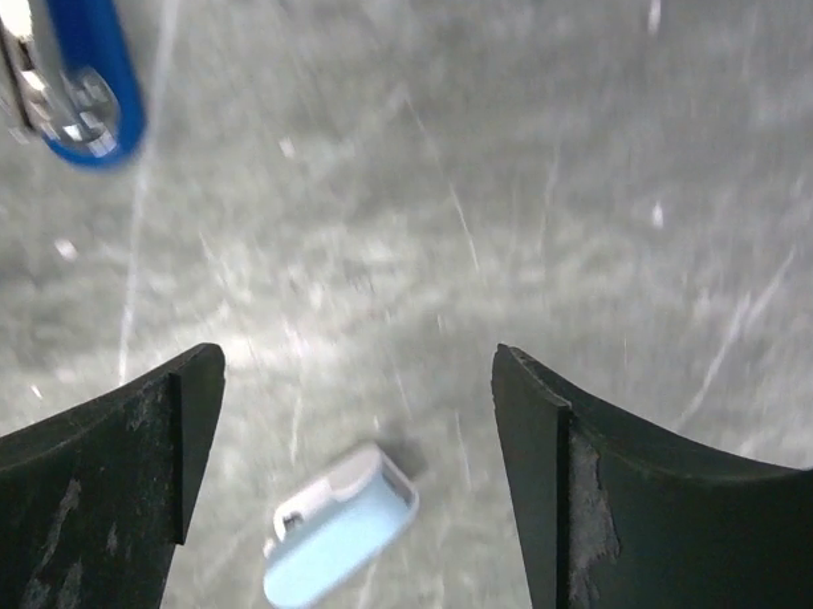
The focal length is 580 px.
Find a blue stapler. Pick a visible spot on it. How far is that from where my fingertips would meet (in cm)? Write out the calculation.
Where the fingertips would meet: pixel (356, 360), depth: about 14.9 cm
Blue stapler: pixel (53, 44), depth: about 17.3 cm
Forward = object depth - fingertip depth = 17.3 - 14.9 = 2.4 cm
Right of the fingertips: about -9.3 cm
Down from the fingertips: about -9.3 cm
Straight-line distance = sqrt(forward^2 + right^2 + down^2) = sqrt(2.4^2 + (-9.3)^2 + (-9.3)^2) = 13.4 cm
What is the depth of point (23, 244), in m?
0.224
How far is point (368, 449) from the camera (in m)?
0.244
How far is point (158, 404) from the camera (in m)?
0.107
